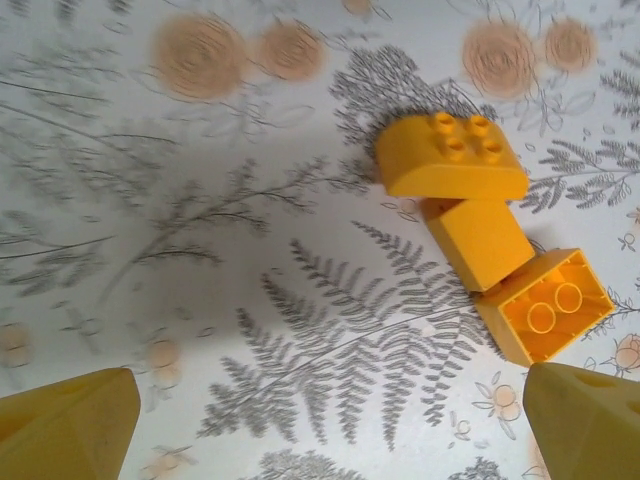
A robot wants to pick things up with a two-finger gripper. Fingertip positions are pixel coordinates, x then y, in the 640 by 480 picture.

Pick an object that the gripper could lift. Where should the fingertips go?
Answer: [[427, 260], [531, 195]]

